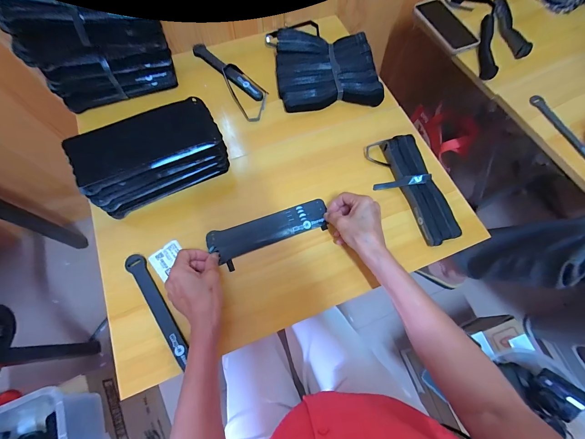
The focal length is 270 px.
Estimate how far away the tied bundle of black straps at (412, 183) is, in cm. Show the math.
Endpoints: (381, 140), (437, 246)
True size ≈ 20.2 cm
Apparent size = sqrt((437 - 381)^2 + (246 - 140)^2) = 120 px
Distance = focal length * true size / apparent size = 270 * 20.2 / 120 = 45.5 cm
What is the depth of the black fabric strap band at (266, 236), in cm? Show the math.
Endpoints: (206, 247), (326, 211)
True size ≈ 20.4 cm
Apparent size = sqrt((326 - 206)^2 + (247 - 211)^2) = 125 px
Distance = focal length * true size / apparent size = 270 * 20.4 / 125 = 44.1 cm
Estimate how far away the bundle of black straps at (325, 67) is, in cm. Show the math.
Endpoints: (277, 85), (383, 86)
True size ≈ 21.3 cm
Apparent size = sqrt((383 - 277)^2 + (86 - 85)^2) = 106 px
Distance = focal length * true size / apparent size = 270 * 21.3 / 106 = 54.3 cm
